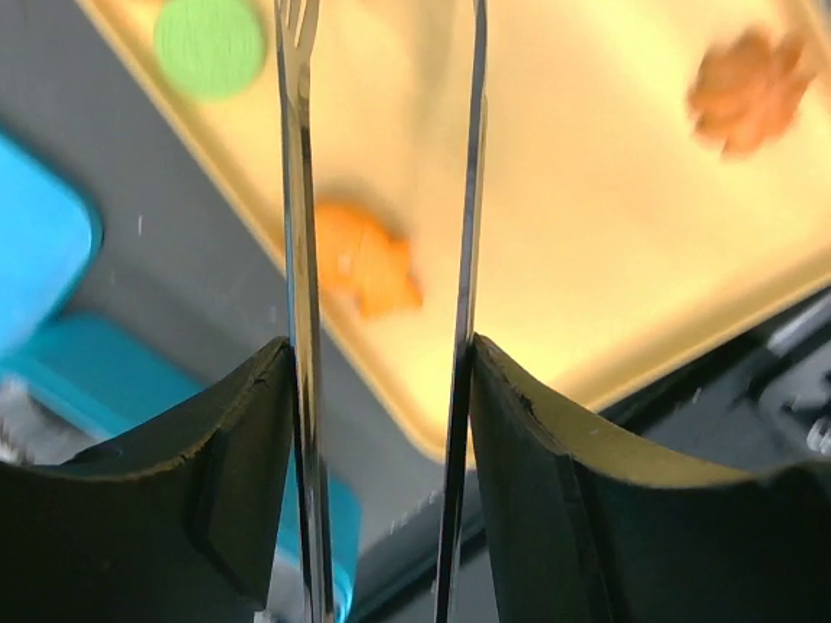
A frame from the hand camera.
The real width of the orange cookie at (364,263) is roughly 38mm.
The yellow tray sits 238mm from the camera.
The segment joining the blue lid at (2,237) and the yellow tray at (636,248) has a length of 284mm.
